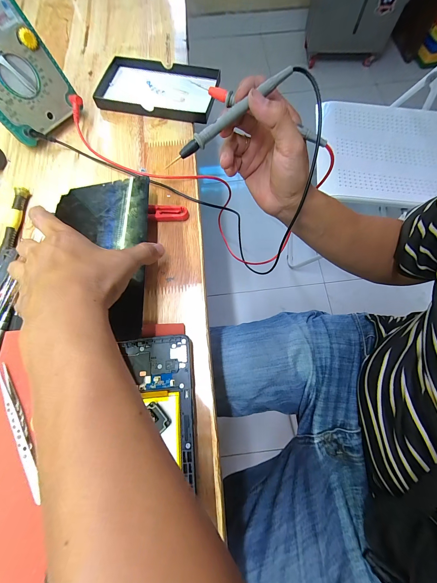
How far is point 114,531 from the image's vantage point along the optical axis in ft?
0.302

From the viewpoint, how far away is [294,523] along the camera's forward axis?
33.8 cm

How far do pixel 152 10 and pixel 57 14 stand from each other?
0.629 feet

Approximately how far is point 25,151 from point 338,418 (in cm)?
61.3

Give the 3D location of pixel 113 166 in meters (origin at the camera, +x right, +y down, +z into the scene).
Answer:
(-0.148, -0.176, 0.347)

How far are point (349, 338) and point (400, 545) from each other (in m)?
0.240

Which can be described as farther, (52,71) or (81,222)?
(52,71)

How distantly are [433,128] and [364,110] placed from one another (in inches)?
8.95

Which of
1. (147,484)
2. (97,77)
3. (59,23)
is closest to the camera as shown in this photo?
(147,484)

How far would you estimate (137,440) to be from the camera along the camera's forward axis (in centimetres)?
11.7

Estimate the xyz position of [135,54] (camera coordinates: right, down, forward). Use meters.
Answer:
(-0.148, -0.425, 0.443)

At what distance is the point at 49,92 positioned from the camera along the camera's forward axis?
0.343m

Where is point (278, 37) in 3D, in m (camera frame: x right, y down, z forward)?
(0.413, -1.730, 1.659)

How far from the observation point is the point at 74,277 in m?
0.166

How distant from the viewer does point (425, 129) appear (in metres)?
0.774

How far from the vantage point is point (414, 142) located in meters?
0.763

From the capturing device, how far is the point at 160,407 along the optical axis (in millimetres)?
231

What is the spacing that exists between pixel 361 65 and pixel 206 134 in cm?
202.3

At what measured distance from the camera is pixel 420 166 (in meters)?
0.732

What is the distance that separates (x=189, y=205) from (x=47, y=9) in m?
0.551

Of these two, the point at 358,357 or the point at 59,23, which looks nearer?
the point at 358,357

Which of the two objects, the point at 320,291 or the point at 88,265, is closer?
the point at 88,265

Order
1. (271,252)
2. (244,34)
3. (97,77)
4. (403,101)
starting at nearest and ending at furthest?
(97,77) < (403,101) < (271,252) < (244,34)
